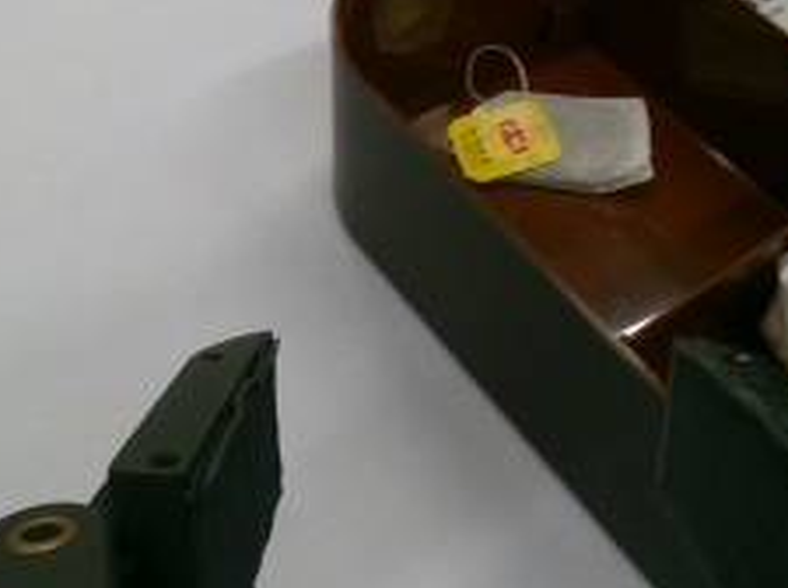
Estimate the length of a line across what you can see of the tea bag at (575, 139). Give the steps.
Physical size ≈ 6.0 cm
Opposite edges: (473, 109), (651, 162)
Size in pixels = √((651 − 473)² + (162 − 109)²) = 186 px
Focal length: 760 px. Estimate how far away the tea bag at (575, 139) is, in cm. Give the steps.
Depth = focal length × physical size / size in pixels = 760 × 6.0 / 186 = 24.5 cm
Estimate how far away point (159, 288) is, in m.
0.221
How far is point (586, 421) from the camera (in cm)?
17.1
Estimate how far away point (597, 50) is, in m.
0.281
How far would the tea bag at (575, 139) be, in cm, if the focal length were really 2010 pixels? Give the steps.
Depth = focal length × physical size / size in pixels = 2010 × 6.0 / 186 = 64.8 cm
